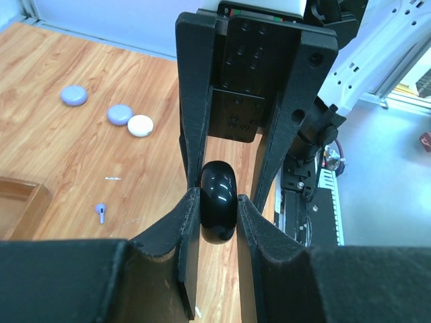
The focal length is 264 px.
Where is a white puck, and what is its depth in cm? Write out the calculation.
Location: (140, 125)
Endpoints: (127, 126), (153, 126)
Span in the image = 153 − 127 = 26 px
Actual span ≈ 5.0 cm
Distance from the camera = focal length × actual span / span in the image = 264 × 5.0 / 26 = 50.8 cm
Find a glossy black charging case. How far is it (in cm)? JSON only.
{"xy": [219, 209], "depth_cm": 13.4}
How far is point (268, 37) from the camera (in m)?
0.143
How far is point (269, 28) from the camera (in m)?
0.139
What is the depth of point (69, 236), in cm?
39.3
